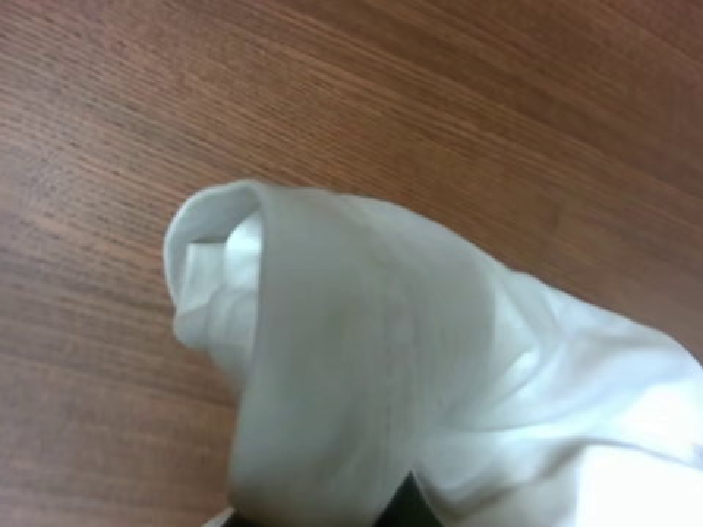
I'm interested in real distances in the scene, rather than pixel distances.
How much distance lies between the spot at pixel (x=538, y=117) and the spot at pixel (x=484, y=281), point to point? about 3.2 in
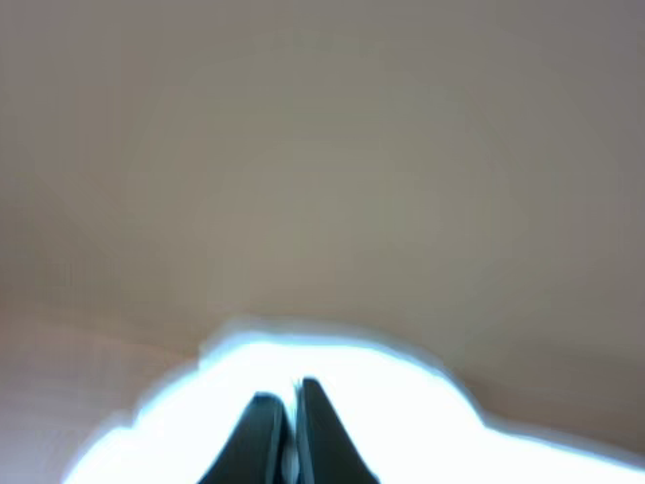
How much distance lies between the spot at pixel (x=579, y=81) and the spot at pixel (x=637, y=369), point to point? about 13.9 in
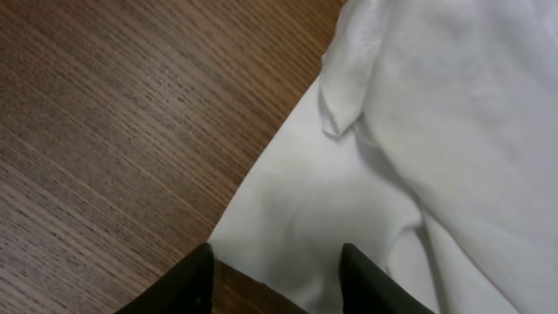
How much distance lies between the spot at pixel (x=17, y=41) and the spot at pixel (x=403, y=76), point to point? about 5.8 in
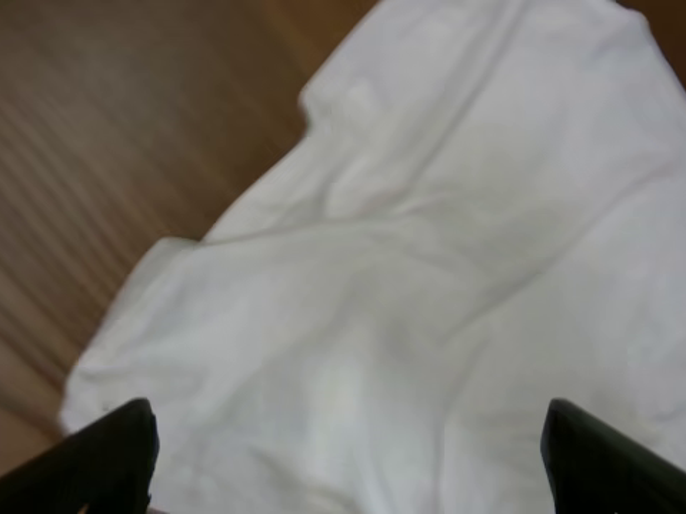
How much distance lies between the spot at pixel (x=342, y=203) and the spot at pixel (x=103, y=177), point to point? about 5.1 in
